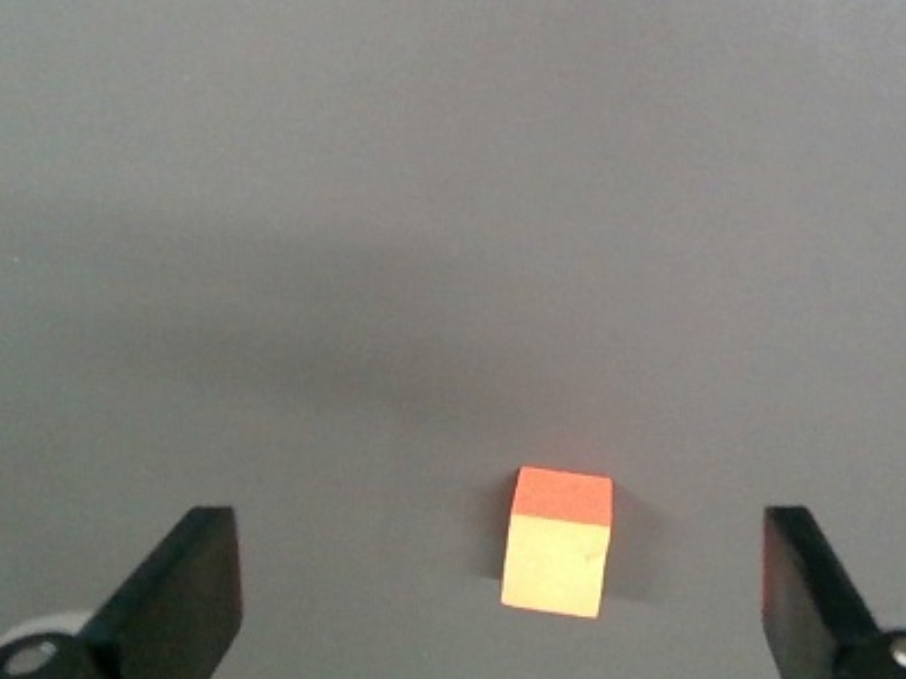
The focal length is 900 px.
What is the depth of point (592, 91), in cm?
53.7
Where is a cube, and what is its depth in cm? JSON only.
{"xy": [565, 509], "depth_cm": 55.0}
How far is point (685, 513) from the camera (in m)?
0.588
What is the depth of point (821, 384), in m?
0.564
